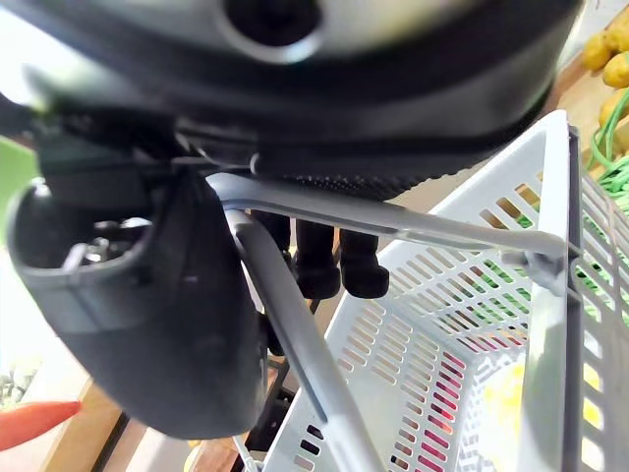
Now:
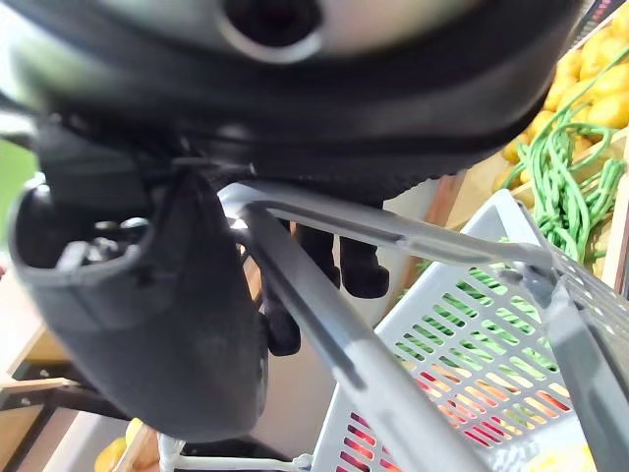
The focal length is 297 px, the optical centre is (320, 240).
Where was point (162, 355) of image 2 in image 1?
on the gripper
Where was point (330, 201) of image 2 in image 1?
moved
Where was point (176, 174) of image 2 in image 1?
on the gripper
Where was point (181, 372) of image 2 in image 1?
on the gripper
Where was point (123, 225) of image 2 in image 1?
on the gripper
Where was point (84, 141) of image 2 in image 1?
on the gripper
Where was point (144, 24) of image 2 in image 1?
on the gripper
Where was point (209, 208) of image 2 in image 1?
on the gripper
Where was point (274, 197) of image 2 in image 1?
moved
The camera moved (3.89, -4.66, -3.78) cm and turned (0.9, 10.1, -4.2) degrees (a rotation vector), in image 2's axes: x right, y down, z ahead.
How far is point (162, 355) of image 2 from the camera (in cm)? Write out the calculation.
In image 1: it moves with the camera, so can't triangulate
Depth by eye ≈ 5.5 cm
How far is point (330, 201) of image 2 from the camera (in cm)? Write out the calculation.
In image 1: it moved, so can't triangulate
Depth by eye ≈ 8.5 cm
